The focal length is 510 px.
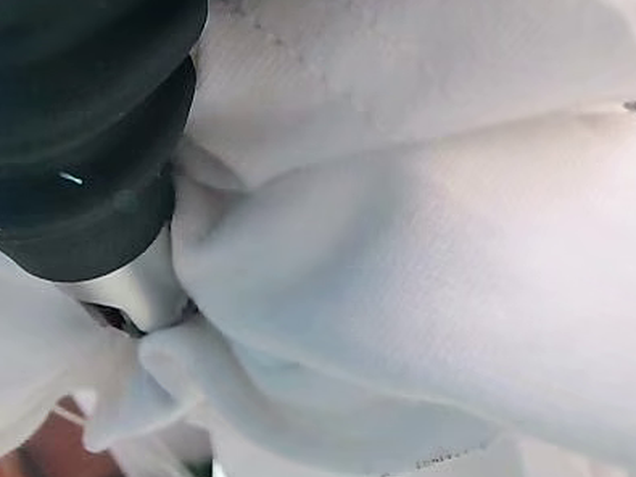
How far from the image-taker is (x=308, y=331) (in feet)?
0.232

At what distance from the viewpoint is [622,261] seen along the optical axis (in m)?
0.076

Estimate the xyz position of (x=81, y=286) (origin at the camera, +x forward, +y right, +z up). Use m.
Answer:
(0.077, -0.038, -0.008)

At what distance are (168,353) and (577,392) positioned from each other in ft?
0.213

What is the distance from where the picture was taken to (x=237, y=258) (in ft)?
0.225

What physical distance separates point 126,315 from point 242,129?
46 mm

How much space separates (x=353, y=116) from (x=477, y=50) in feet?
0.057

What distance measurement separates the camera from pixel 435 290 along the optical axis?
0.234 feet

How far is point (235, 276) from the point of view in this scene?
69 mm

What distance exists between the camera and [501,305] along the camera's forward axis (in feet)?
0.255

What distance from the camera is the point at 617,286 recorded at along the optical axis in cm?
7.9

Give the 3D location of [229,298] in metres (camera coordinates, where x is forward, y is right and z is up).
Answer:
(0.071, -0.013, -0.009)

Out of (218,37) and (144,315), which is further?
(144,315)

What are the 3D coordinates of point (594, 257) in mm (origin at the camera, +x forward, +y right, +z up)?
(74, 36, -3)

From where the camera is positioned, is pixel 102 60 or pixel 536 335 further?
pixel 536 335

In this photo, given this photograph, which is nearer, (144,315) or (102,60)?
(102,60)

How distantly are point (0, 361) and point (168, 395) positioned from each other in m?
0.036

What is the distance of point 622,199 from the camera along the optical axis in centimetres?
7.5

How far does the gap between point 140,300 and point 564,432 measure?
0.230 ft

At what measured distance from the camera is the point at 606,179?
0.244 feet
